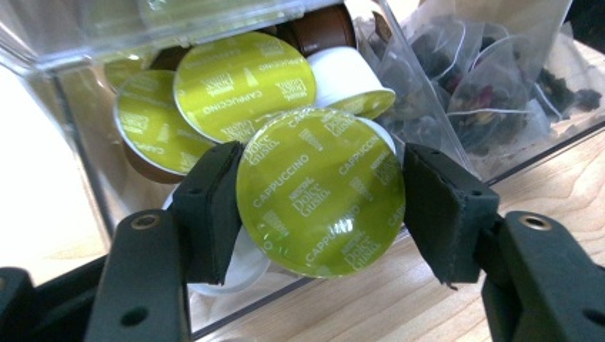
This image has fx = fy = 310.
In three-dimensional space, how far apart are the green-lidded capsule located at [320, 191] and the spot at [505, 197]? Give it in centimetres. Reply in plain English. 18 cm or so.
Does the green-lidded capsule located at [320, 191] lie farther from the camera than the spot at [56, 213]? no
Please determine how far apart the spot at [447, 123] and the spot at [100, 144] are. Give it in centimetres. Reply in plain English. Close to 15 cm.
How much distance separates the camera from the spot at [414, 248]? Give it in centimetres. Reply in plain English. Depth: 19 cm.
